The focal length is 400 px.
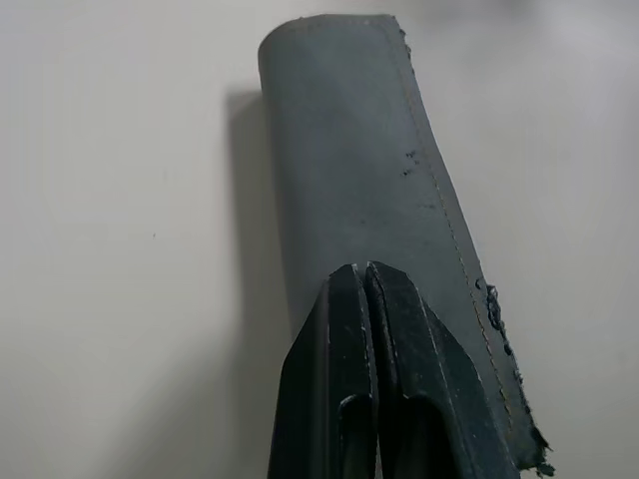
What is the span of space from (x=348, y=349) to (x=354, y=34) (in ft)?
0.388

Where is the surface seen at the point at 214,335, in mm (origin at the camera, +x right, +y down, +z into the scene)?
(-33, 30, 124)

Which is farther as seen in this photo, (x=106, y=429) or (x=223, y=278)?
(x=223, y=278)

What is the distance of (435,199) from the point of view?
111 millimetres

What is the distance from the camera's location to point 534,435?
0.268 ft

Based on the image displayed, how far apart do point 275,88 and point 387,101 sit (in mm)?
39

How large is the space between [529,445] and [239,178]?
0.395 feet

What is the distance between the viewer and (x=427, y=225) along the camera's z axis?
107mm

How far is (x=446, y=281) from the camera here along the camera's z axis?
9.8 centimetres

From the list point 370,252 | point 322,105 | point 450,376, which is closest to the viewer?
point 450,376

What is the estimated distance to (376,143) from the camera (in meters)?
0.119

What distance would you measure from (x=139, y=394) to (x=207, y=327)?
2.7 cm

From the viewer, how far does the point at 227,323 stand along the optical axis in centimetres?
12.6

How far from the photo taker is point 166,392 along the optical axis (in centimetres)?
11.5

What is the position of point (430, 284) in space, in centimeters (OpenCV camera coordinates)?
(2.7, 1.1, 9.8)

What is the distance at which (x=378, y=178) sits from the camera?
114 mm

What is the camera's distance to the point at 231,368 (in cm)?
12.0

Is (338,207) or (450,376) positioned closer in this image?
(450,376)

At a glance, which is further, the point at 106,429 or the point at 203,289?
the point at 203,289

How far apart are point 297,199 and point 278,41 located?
0.214 feet

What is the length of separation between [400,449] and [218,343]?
0.252 feet

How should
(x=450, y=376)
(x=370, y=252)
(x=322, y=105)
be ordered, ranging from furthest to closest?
(x=322, y=105) → (x=370, y=252) → (x=450, y=376)

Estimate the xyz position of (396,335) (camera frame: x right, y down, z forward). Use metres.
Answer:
(0.013, 0.016, 0.066)
